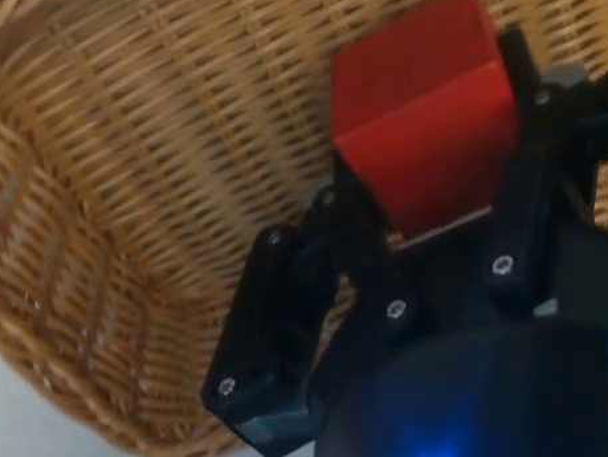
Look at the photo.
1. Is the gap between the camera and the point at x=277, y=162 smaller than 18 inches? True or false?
true
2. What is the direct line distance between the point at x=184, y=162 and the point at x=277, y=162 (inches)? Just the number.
1.3
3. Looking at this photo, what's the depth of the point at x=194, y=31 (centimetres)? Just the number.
26.9
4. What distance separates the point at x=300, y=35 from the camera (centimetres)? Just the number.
27.4
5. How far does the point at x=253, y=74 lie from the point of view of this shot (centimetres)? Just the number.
27.9
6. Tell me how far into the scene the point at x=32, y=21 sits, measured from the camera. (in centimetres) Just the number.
25.0
